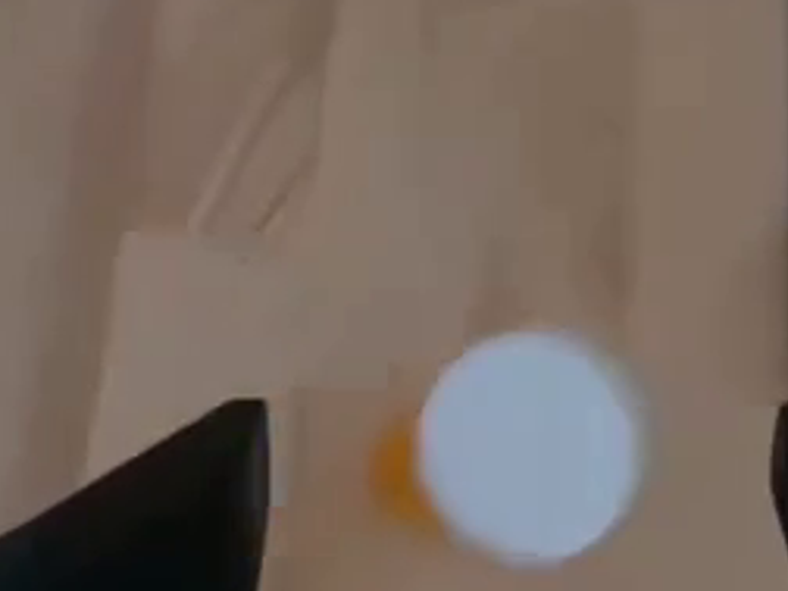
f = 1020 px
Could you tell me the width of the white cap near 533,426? 4.6cm.
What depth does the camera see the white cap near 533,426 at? 20.3cm.
